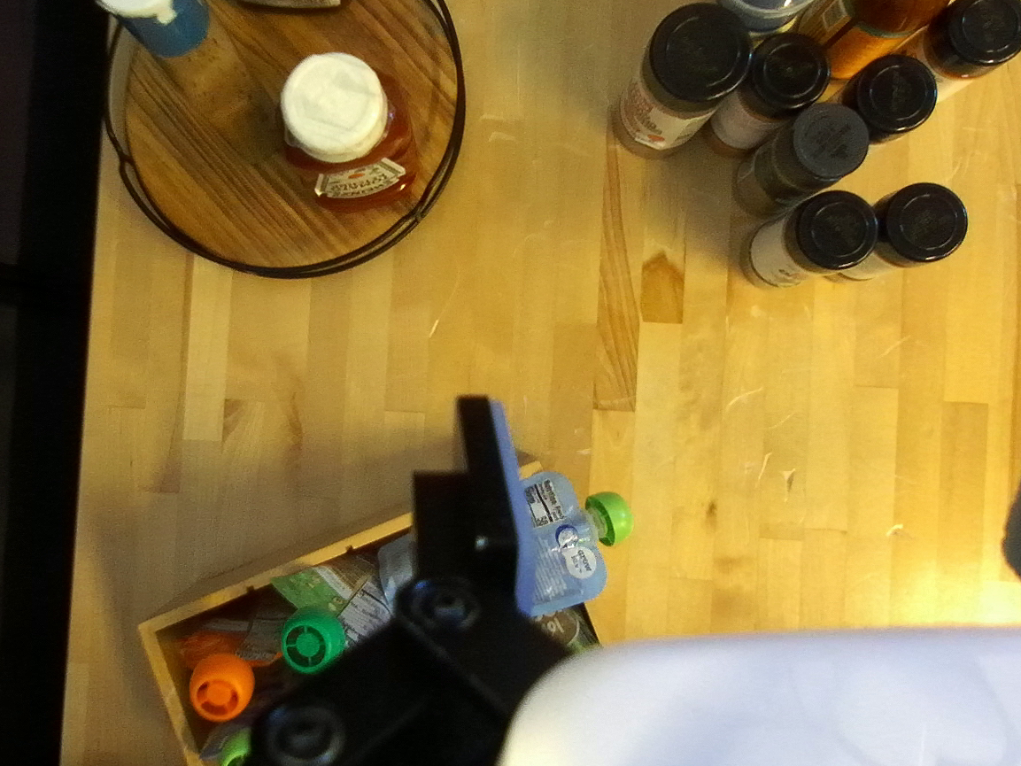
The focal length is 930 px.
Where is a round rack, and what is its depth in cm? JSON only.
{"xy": [214, 185], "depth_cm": 63.2}
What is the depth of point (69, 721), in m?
0.655
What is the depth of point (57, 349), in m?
0.902
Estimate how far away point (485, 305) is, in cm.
63.9
